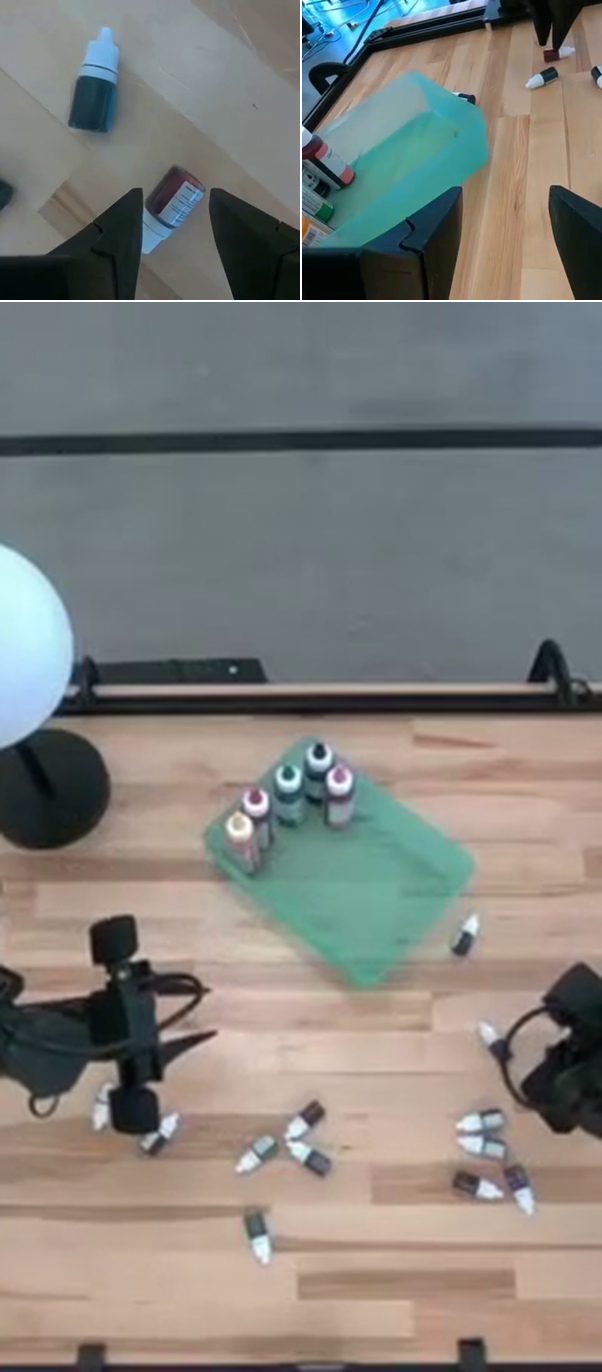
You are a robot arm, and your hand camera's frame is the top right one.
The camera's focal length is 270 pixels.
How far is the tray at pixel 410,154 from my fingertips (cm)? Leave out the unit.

29.3

